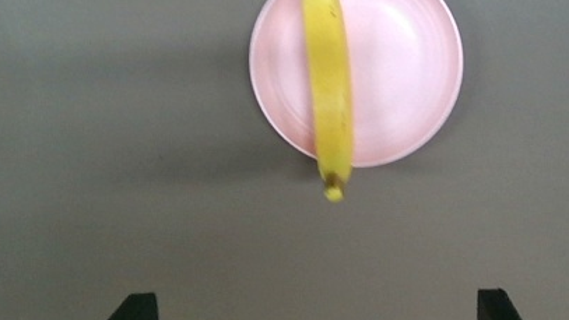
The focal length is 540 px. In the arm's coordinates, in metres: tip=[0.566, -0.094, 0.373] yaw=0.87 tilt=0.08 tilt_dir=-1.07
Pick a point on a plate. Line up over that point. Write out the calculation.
Plate: at (399, 59)
Where the gripper would land: (348, 100)
Error right in the image ≈ 0.047 m
Error up in the image ≈ 0.033 m
Image right, in the arm's axes = (cos(yaw), sin(yaw)) = (cos(0.87), sin(0.87)) = (0.645, 0.764)
Image up, in the arm's axes = (-sin(yaw), cos(yaw)) = (-0.764, 0.645)
Move = error right × image right + error up × image up = 0.047 × (0.645, 0.764) + 0.033 × (-0.764, 0.645) = (0.005, 0.057) m
Goal = tip + move = (0.566, -0.094) + (0.005, 0.057) = (0.571, -0.037) m
Distance to move = √(0.005² + 0.057²) = 0.057 m
Lined up before the move (within 0.02 m)? 0.057 ≥ 0.02, so no
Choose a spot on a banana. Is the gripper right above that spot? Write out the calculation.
Banana: at (329, 90)
Where the gripper would land: (348, 100)
Error right in the image ≈ -0.017 m
Error up in the image ≈ 0.011 m
Image right, in the arm's axes = (cos(yaw), sin(yaw)) = (cos(0.87), sin(0.87)) = (0.645, 0.764)
Image up, in the arm's axes = (-sin(yaw), cos(yaw)) = (-0.764, 0.645)
Move = error right × image right + error up × image up = -0.017 × (0.645, 0.764) + 0.011 × (-0.764, 0.645) = (-0.019, -0.006) m
Goal = tip + move = (0.566, -0.094) + (-0.019, -0.006) = (0.547, -0.100) m
Distance to move = √((-0.019)² + (-0.006)²) = 0.01992 m
Lined up (within 0.02 m)? 0.01992 < 0.02, so yes
